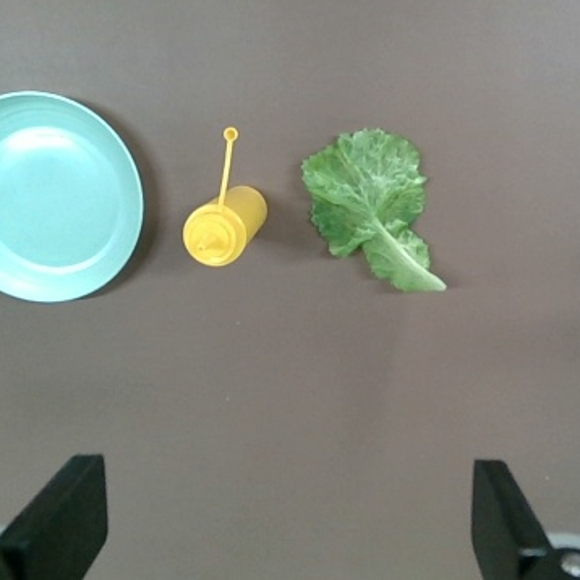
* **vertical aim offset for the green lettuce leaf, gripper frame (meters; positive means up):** 0.069
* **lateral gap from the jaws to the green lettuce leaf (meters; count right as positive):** 0.039
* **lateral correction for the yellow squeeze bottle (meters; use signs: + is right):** -0.070
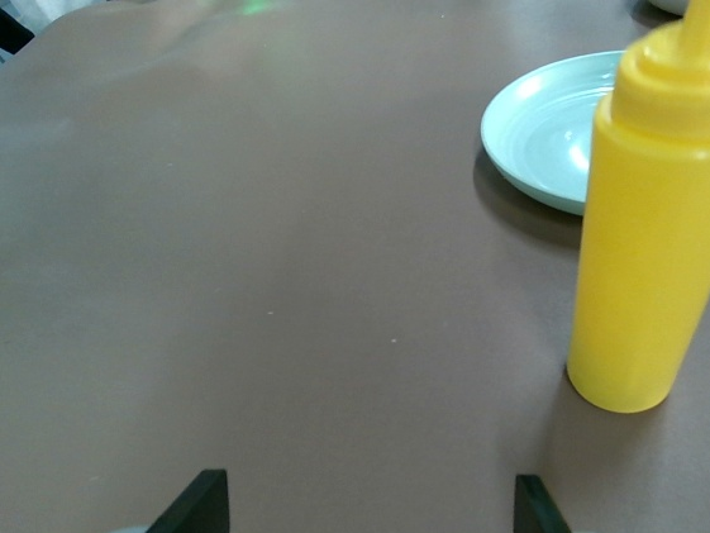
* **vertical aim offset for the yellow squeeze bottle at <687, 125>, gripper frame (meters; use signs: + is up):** 0.109
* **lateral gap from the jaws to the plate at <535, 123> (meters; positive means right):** 0.111
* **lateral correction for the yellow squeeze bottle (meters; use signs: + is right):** 0.079
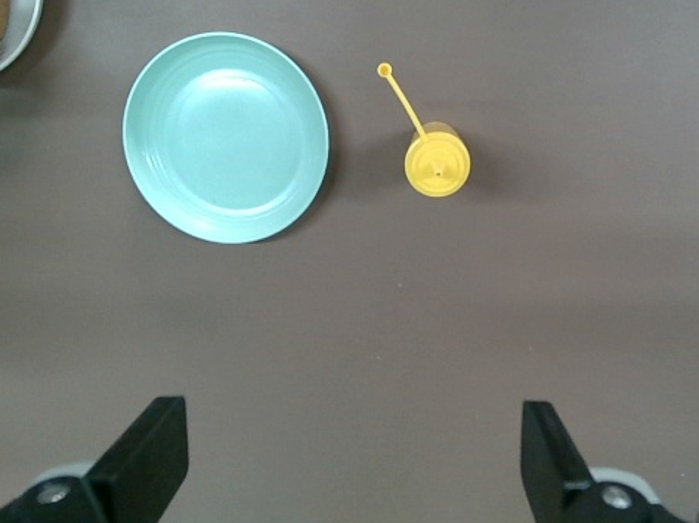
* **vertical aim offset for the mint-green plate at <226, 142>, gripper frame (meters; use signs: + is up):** 0.074
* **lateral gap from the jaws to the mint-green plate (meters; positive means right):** -0.152
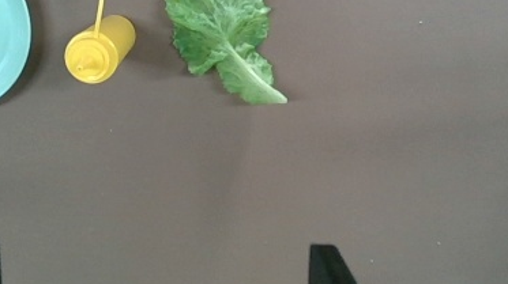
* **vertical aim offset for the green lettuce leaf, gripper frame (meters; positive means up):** 0.066
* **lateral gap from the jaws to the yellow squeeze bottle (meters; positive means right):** -0.071
